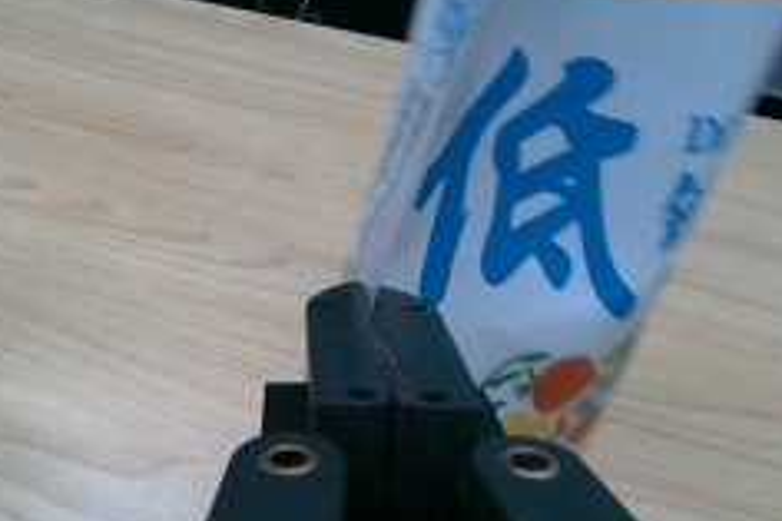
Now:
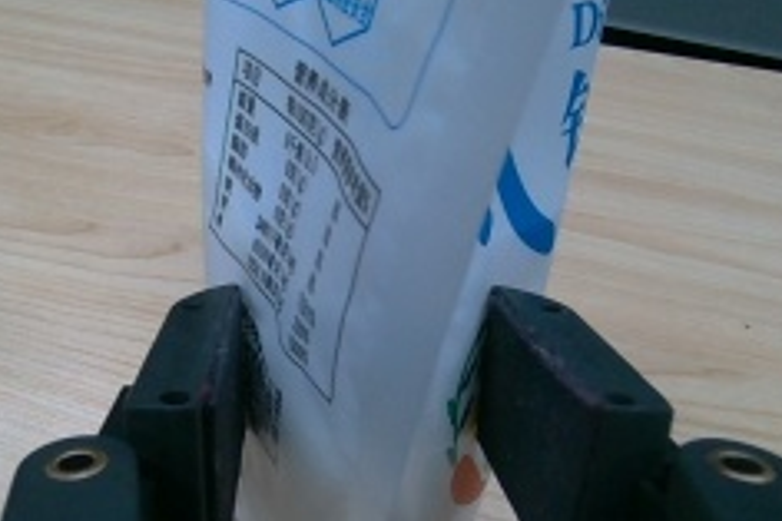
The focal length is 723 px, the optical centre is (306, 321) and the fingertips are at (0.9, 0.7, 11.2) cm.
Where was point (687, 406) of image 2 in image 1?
[742, 443]
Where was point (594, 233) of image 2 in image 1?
[673, 281]
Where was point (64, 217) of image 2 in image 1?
[180, 227]
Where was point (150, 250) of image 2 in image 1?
[256, 261]
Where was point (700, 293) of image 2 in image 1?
[766, 343]
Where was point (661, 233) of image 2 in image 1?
[735, 286]
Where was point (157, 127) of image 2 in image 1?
[264, 152]
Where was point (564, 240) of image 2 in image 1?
[655, 289]
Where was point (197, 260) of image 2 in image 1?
[300, 274]
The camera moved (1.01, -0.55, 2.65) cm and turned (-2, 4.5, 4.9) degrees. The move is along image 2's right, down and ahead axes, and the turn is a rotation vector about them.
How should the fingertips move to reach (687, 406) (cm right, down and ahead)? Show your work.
In image 1: (742, 443)
Lens distortion: small
Without the rotation = (742, 443) rotated by (2, -4.5, -4.9) degrees = (674, 379)
Disparity in y = 379 − 406 = -27 px
Pixels from centre = 379 − 321 = 58 px
Depth = (focal length × move down − pixels from centre × move ahead) / disparity = (723 × (-0.55) − 58 × 2.65) / (-27) = (-397.65 − 153.7) / (-27) = -551.35 / (-27) = 20.4 cm
Right of the camera = (x − centre x) × depth / focal length = (687 − 306) × 20.4 / 723 = 10.8 cm
Down from the camera = (y − centre y) × depth / focal length = (406 − 321) × 20.4 / 723 = 2.4 cm
Offset = (right, down, depth) − fingertips = (10.8, 2.4, 20.4) − (0.9, 0.7, 11.2) = (9.9, 1.7, 9.2) cm
Would closing now pinch that exact spot? no
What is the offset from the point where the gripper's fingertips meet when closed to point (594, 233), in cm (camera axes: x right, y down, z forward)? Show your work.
In image 1: (673, 281)
Lens distortion: small
Without the rotation = (673, 281) rotated by (2, -4.5, -4.9) degrees = (600, 230)
Disparity in x = 600 − 594 = 6 px, too small to triangulate
Depth ≈ 25.9 cm
Right of the camera = (x − centre x) × depth / focal length = (594 − 306) × 25.9 / 723 = 10.3 cm
Down from the camera = (y − centre y) × depth / focal length = (233 − 321) × 25.9 / 723 = -3.2 cm
Offset = (right, down, depth) − fingertips = (10.3, -3.2, 25.9) − (0.9, 0.7, 11.2) = (9.4, -3.9, 14.7) cm
Would closing now pinch that exact spot? no
